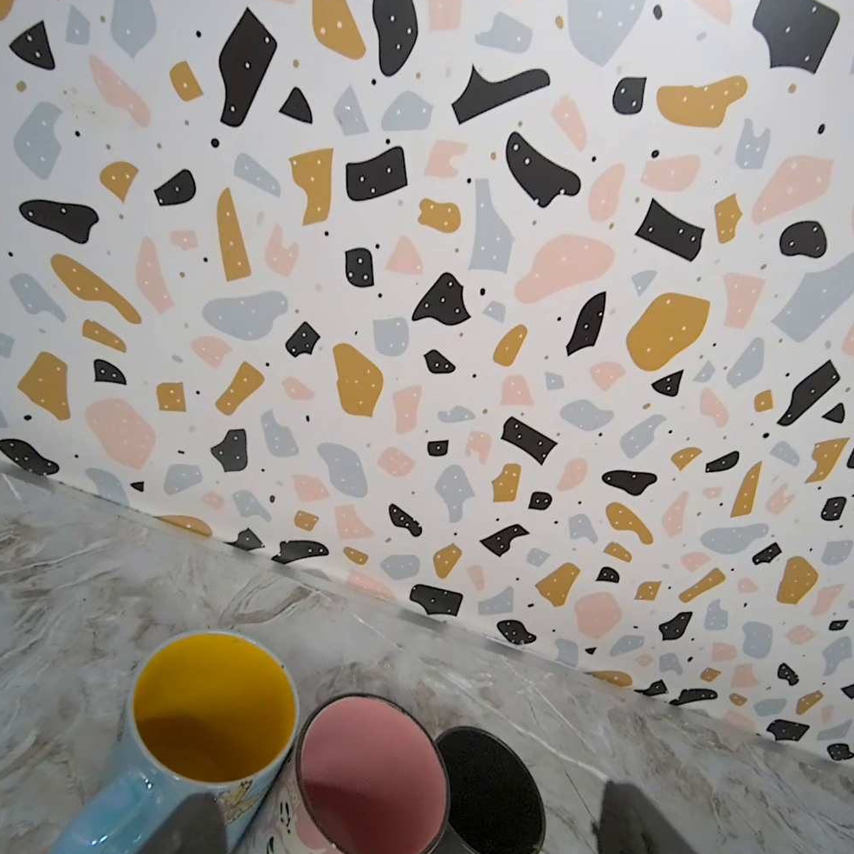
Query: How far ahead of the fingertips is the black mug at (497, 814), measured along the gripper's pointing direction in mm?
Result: 192 millimeters
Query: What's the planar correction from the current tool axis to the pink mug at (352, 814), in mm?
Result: left by 36 millimeters, down by 242 millimeters
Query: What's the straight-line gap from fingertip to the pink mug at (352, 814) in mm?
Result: 304 millimeters
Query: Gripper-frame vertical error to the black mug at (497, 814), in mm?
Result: down by 260 millimeters
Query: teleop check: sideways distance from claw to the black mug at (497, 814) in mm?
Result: right by 57 millimeters
